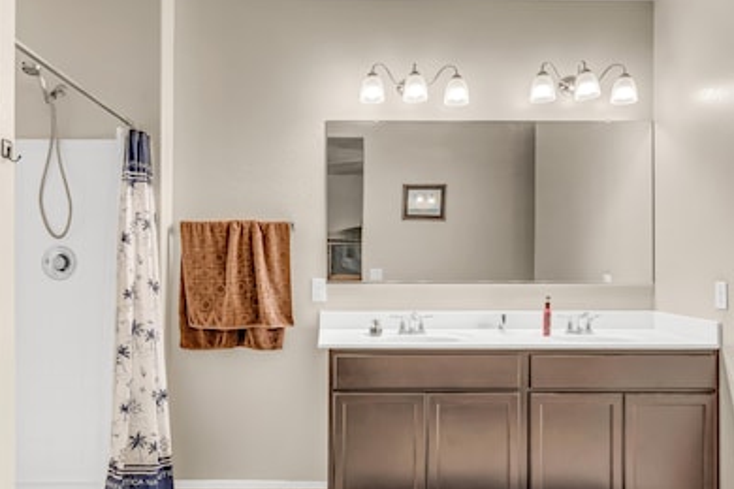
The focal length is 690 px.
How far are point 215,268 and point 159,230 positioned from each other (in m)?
0.34

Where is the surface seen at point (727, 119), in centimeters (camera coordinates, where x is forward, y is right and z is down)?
(308, 156, -53)

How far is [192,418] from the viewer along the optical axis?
3521mm

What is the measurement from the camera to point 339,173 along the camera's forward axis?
363 cm

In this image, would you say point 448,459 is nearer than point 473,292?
Yes

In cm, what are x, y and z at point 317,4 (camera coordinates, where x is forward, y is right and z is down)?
(368, -26, -124)

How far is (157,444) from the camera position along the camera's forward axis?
306cm

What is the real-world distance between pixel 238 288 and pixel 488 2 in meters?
2.00

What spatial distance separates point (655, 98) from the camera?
12.4ft

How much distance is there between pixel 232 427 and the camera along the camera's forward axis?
3.53m

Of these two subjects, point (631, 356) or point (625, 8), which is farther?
point (625, 8)

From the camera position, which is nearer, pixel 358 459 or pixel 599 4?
pixel 358 459

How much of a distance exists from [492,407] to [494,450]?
195 mm

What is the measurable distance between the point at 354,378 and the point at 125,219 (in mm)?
1246

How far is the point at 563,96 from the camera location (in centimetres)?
375

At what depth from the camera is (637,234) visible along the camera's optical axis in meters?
3.73

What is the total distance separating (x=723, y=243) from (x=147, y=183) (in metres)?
2.58

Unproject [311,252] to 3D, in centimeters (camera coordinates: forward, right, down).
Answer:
(362, -29, 5)

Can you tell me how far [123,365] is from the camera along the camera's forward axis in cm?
299

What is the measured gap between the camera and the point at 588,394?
10.1ft

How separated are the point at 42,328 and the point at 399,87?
7.28 feet
